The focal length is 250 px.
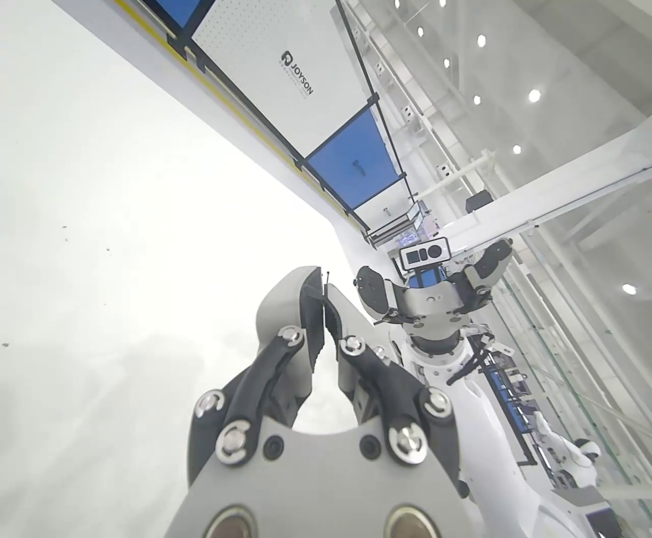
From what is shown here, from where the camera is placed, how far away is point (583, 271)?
133.70 inches

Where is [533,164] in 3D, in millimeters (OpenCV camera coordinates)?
(3091, -1710, 3265)

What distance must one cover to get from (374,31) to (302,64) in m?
4.461

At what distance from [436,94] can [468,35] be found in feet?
3.487

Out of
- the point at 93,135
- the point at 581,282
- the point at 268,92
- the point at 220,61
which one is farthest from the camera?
the point at 581,282

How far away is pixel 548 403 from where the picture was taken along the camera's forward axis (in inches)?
159.01

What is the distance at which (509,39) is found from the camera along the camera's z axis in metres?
2.693

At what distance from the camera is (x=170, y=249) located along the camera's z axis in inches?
9.63

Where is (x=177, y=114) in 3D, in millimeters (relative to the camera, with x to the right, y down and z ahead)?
(-217, -256, 346)

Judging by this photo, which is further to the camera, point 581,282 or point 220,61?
point 581,282

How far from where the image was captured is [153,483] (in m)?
0.153

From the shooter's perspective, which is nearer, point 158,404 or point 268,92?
point 158,404

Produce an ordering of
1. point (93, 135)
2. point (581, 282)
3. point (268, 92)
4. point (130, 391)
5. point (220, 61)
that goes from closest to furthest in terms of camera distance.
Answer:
point (130, 391) < point (93, 135) < point (220, 61) < point (268, 92) < point (581, 282)

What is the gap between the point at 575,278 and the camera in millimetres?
3441

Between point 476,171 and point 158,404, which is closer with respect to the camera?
point 158,404

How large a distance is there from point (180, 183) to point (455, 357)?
1.361ft

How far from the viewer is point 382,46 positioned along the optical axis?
439.0 centimetres

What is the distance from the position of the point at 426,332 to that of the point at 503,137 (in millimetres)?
4869

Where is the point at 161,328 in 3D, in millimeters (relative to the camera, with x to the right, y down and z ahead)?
(-141, 41, 204)

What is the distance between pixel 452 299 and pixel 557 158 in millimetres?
4291

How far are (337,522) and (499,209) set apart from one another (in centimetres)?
379.1

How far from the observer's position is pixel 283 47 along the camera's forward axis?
59.89 inches

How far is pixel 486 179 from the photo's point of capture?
13.005 feet
